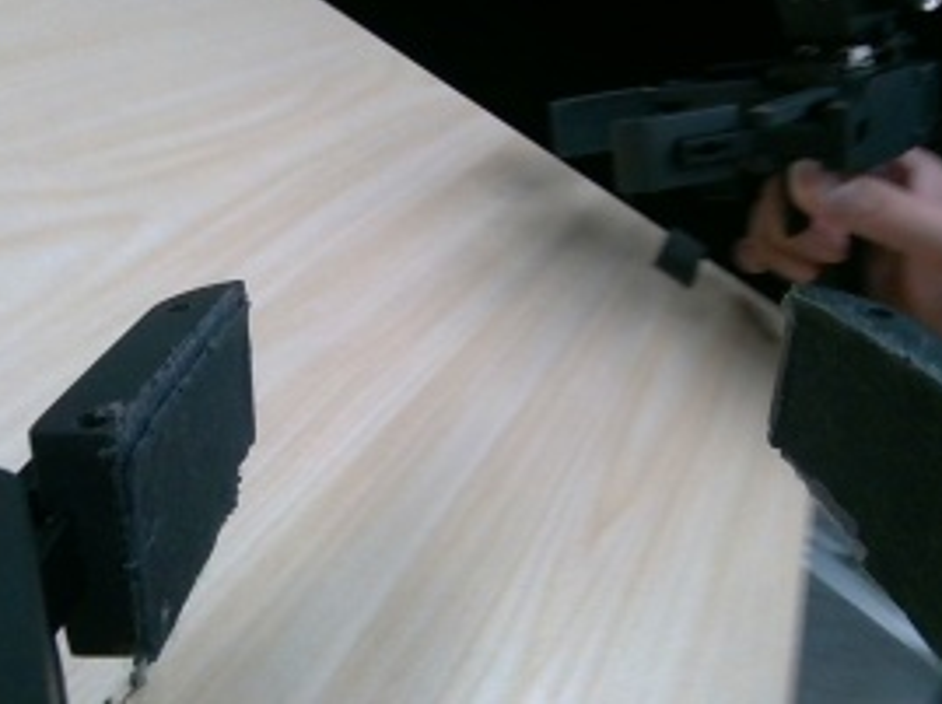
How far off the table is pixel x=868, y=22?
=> 0.13 metres.
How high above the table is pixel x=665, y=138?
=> 0.08 metres.
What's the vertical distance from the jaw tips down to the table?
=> 0.10 metres.
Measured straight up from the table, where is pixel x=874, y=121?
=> 0.11 metres.
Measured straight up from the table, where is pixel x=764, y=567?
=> 0.00 metres.
